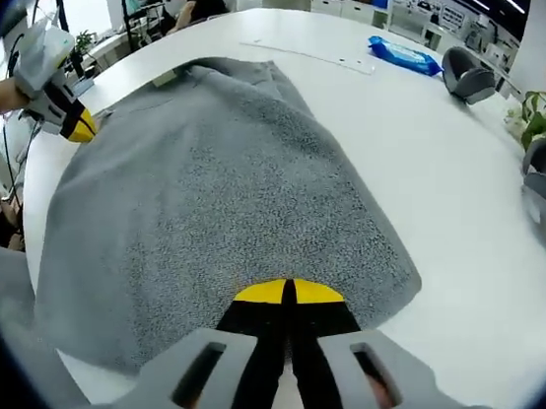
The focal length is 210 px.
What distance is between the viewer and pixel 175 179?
15.2 cm

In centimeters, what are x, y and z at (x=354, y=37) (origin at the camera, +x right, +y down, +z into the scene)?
(21.4, -44.2, 39.2)

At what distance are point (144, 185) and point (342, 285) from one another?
0.165 m

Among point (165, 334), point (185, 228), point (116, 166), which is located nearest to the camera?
point (165, 334)

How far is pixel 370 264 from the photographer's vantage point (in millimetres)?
114

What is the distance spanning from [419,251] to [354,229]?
2.50 inches

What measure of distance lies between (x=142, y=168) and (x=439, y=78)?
582 mm

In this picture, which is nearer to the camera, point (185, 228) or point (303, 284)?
point (303, 284)

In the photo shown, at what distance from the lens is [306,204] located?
0.446ft

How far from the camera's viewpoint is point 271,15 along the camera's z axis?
1.847 feet

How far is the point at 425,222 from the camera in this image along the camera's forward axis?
0.457ft

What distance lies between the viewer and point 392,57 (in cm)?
29.8

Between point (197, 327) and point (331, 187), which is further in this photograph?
point (331, 187)

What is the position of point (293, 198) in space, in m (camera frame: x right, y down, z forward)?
(0.013, -0.004, 0.139)

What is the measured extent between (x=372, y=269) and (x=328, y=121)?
0.154 m

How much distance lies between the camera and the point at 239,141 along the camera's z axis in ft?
0.550

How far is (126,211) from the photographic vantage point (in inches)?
5.47

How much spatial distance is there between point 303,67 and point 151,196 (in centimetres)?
28.0

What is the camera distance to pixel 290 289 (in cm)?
10.3

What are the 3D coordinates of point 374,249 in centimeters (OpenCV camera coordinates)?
(6.3, 2.9, 11.8)

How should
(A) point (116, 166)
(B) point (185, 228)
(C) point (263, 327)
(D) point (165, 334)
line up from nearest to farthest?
(C) point (263, 327), (D) point (165, 334), (B) point (185, 228), (A) point (116, 166)

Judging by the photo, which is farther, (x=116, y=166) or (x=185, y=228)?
(x=116, y=166)

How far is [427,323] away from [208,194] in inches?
7.35
